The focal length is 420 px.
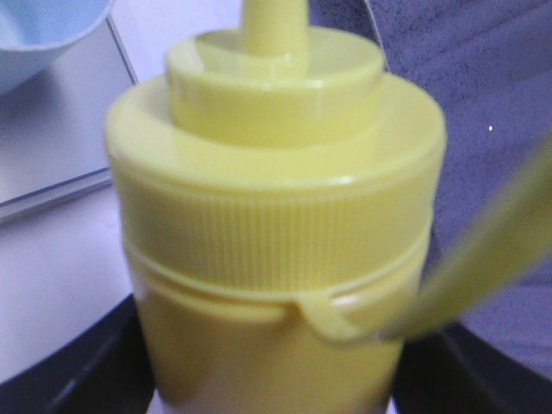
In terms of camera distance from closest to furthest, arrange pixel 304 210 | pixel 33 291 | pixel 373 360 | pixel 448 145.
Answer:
pixel 304 210
pixel 373 360
pixel 33 291
pixel 448 145

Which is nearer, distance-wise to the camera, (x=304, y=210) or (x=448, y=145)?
(x=304, y=210)

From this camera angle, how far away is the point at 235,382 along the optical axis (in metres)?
0.075

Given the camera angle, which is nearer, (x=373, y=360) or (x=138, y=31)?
(x=373, y=360)

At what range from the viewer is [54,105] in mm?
202

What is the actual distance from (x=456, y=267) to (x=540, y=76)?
2.138 feet

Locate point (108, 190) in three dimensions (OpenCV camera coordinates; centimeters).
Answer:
(-9.7, -0.4, 25.0)

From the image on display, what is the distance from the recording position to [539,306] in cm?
47.1

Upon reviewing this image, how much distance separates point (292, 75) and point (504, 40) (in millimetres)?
543

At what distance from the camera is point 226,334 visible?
70 millimetres

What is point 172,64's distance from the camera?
0.068 m

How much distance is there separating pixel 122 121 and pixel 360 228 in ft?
0.141

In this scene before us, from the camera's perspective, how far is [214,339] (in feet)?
0.233

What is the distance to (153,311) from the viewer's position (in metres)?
0.077

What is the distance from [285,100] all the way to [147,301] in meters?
0.044

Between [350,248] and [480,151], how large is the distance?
1.291 ft

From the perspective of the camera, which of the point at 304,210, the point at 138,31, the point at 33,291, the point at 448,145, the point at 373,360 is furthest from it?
the point at 448,145

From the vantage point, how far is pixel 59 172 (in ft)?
0.656

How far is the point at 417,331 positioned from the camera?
0.268 feet

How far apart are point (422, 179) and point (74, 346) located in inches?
2.70

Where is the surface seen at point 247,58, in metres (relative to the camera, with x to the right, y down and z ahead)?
(-0.004, -0.022, 0.069)

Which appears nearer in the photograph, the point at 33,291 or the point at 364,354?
the point at 364,354

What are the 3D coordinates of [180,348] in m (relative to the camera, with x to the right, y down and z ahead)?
(-0.017, 0.027, 0.077)
